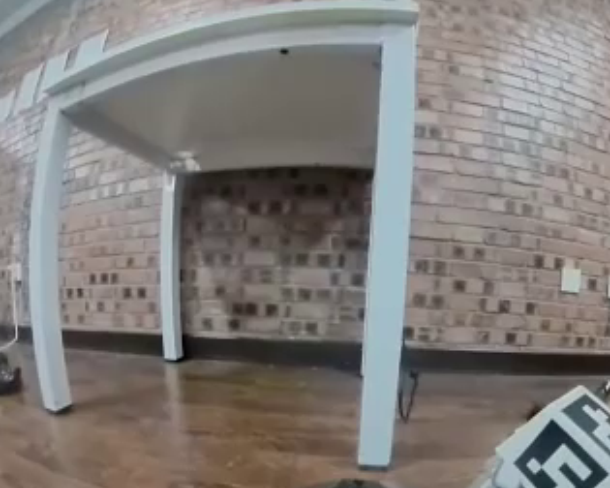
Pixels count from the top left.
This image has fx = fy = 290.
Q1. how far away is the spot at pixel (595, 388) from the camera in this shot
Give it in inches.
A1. 25.4 in

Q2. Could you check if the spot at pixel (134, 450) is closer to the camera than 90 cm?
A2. yes

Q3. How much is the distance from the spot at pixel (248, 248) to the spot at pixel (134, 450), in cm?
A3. 75.5 cm

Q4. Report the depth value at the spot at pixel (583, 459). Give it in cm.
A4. 9.0 cm

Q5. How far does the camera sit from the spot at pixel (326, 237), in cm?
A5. 103.5 cm

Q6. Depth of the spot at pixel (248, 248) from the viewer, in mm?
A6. 1079 mm

